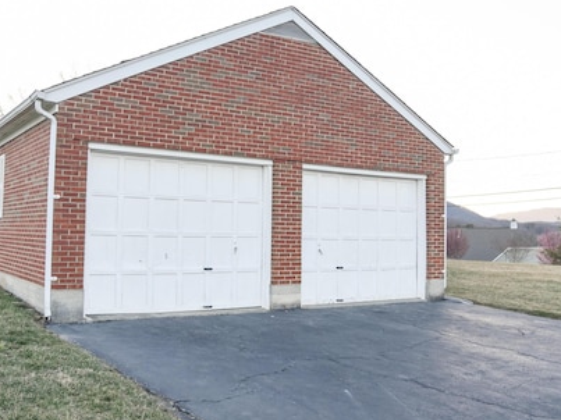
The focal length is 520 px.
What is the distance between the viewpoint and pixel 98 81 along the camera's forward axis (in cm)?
737

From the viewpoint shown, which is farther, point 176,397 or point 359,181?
point 359,181

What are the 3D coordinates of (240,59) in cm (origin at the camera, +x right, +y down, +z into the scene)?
(-70, -260, 876)

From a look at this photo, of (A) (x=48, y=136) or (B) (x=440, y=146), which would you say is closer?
(A) (x=48, y=136)

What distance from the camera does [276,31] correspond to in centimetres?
924

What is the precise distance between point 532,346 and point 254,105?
5.48 m

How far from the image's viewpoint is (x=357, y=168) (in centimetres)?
1005

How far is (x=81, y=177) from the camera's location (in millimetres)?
7237

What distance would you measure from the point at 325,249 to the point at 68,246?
461 cm

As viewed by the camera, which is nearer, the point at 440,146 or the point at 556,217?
the point at 440,146

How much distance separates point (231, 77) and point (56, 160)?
3218 mm

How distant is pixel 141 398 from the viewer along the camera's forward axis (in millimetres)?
4217

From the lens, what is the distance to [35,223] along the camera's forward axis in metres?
7.69

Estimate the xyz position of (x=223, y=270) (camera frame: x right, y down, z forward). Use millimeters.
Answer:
(-953, 991, 8560)

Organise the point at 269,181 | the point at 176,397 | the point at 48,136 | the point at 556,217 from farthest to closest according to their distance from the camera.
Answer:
the point at 556,217 → the point at 269,181 → the point at 48,136 → the point at 176,397

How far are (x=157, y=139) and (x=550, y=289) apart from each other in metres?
10.8

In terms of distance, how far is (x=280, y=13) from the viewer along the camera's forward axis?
9.25 meters

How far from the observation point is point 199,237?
833 cm

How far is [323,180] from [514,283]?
812cm

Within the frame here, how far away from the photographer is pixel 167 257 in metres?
8.04

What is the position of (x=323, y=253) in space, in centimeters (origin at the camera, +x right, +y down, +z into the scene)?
(78, 80, 971)

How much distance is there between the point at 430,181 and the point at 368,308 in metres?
3.14

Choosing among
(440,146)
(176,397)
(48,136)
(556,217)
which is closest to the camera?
(176,397)
